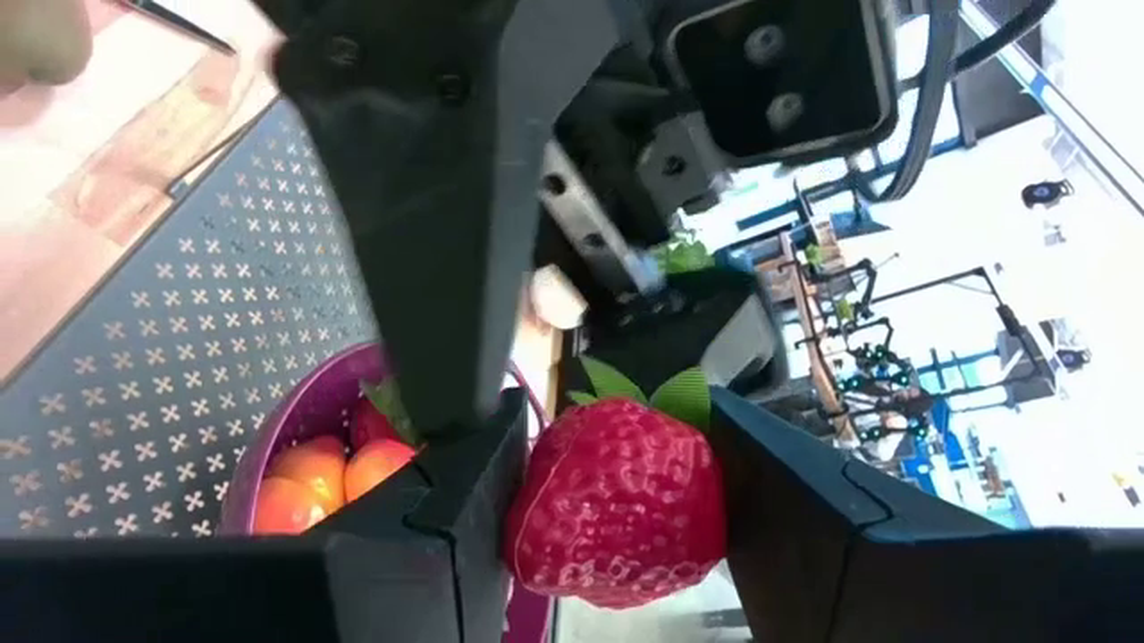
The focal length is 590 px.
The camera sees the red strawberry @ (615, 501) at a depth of 8.5 centimetres.
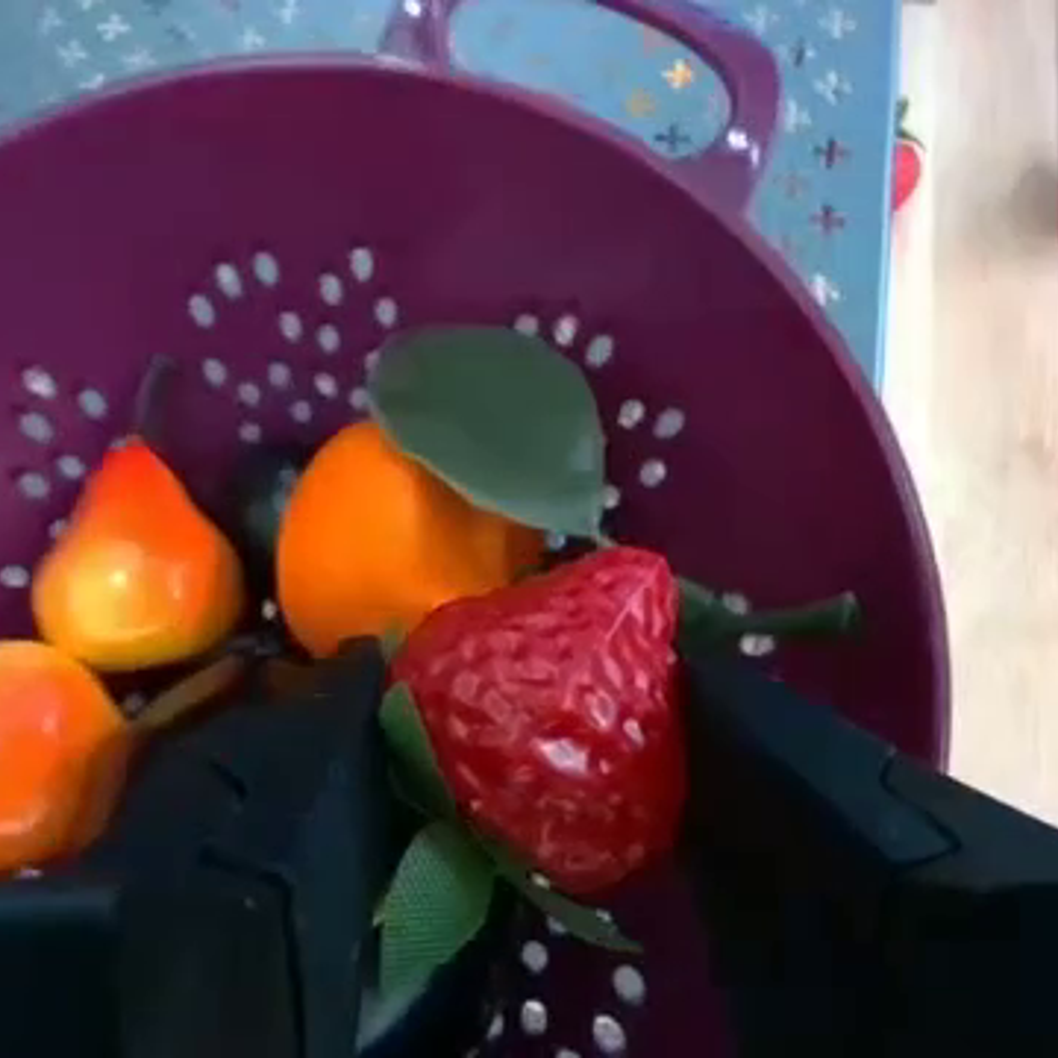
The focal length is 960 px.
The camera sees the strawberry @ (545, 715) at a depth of 9.0 centimetres.
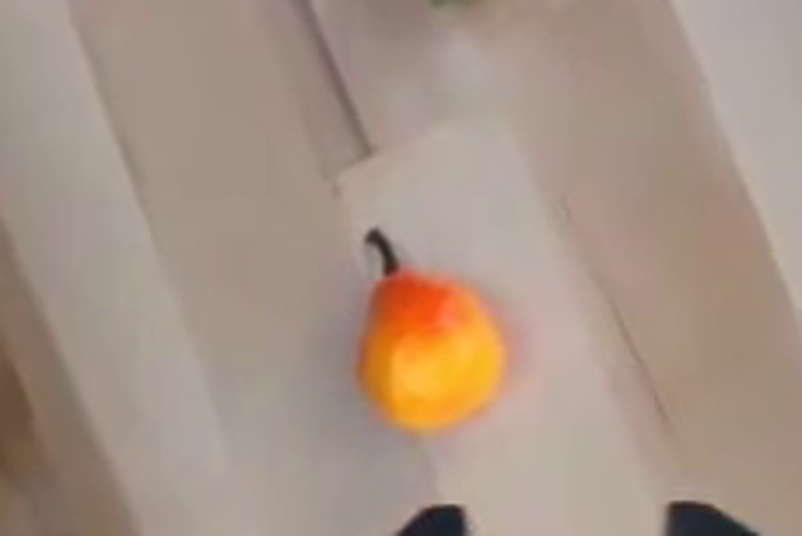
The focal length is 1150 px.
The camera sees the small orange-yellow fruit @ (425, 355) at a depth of 23.5 centimetres.
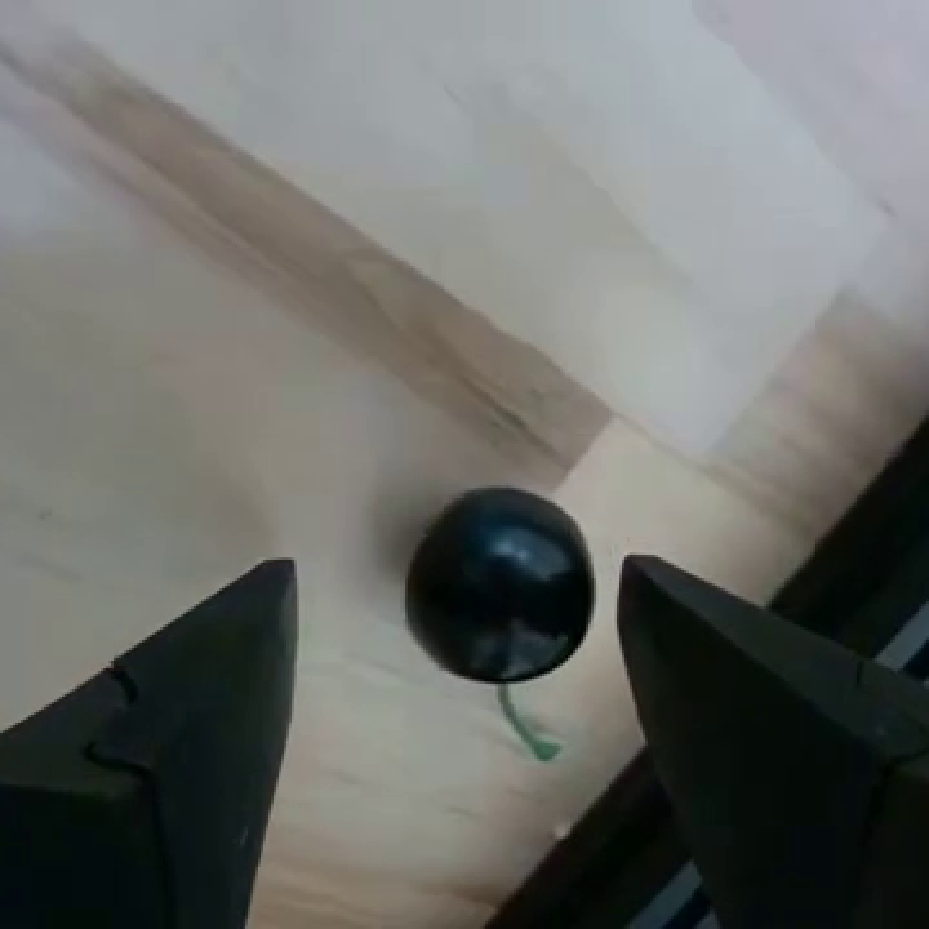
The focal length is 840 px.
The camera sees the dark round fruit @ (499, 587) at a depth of 10.5 centimetres.
